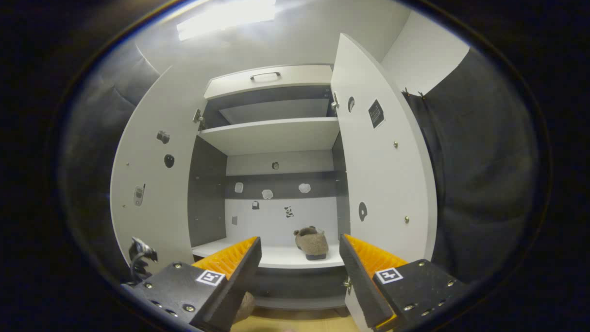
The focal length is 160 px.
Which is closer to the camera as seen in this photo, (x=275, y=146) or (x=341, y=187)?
(x=341, y=187)

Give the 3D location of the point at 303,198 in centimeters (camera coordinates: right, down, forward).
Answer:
(3.5, 14.9, 61.7)

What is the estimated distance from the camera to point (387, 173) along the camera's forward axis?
179 mm

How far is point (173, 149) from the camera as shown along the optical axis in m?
0.331

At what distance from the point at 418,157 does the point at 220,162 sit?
2.211 ft

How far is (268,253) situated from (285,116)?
63.2 centimetres

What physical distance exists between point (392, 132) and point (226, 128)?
472 millimetres

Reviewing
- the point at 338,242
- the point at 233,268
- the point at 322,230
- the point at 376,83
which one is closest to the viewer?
the point at 233,268

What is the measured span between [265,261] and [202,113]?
0.579m

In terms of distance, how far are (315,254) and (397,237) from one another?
0.877ft

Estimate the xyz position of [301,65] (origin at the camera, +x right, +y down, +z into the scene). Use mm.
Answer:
(23, -460, 507)

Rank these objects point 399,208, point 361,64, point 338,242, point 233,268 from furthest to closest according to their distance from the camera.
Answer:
point 338,242 > point 361,64 > point 399,208 > point 233,268

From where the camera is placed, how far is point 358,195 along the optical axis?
287mm

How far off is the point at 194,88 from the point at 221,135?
0.231m

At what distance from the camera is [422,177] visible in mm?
110

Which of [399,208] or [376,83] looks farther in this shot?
[376,83]

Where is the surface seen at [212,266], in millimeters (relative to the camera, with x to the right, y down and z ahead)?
(-60, 79, 76)

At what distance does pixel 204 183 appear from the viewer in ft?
1.607

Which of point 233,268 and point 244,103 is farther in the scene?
point 244,103

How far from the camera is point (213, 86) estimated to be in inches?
19.62

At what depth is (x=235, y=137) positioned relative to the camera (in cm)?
53.0

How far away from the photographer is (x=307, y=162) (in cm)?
66.1

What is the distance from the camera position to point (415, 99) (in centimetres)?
78.2
